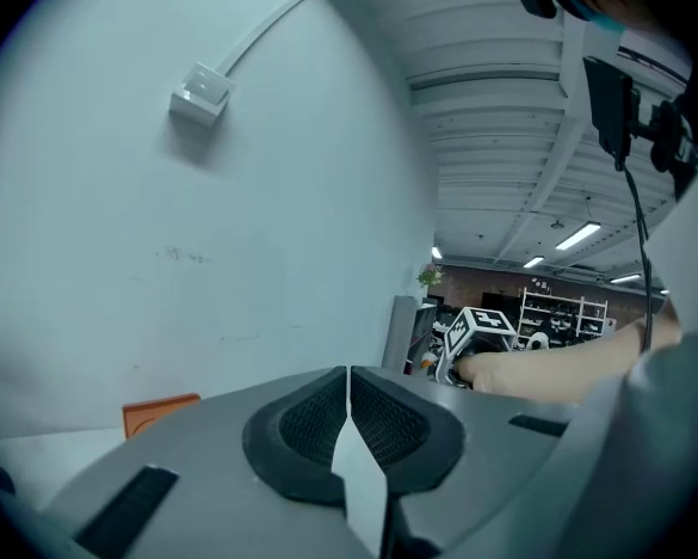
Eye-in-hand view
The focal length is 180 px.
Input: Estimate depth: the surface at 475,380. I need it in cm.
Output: 19.1 cm.
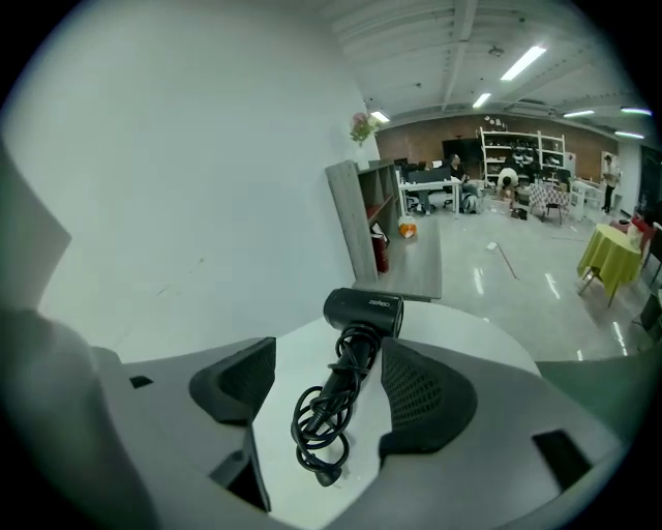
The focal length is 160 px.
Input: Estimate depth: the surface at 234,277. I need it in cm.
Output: 35.3 cm.
